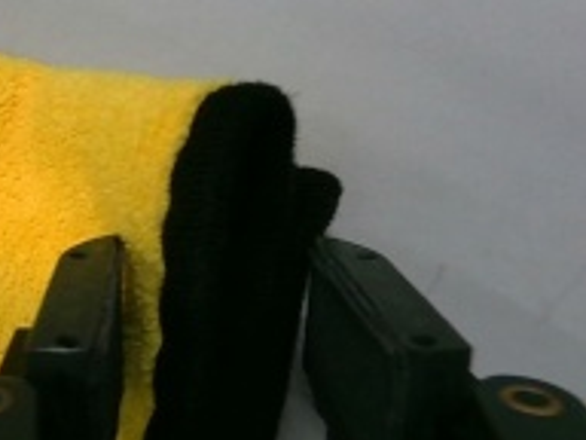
Q1. How far is pixel (337, 294) from where the picture was taken? Tell me briefly.
A1. Estimated at 3.3 inches.

Q2. Depth estimate for pixel (209, 404), please. Tell me briefly.
A2. Roughly 3.3 inches from the viewpoint.

Q3. If you stretched a string from pixel (337, 294) straight to pixel (492, 16), how long would it be? Tell me briefly.
A3. Around 4.0 inches.

Q4. please estimate depth for pixel (459, 282)
Tell me briefly.
A4. About 5.1 inches from the camera.

Q5. Out of pixel (492, 16) and pixel (126, 175), which is closer in? Answer in a sentence.
A5. Pixel (126, 175) is closest.

Q6. what is distance of pixel (450, 410) to the camera
Answer in a sentence.
A6. It's about 2.9 inches away.

Q7. What distance is pixel (471, 35) from the camera at? Tell me briefly.
A7. Roughly 6.2 inches from the viewpoint.

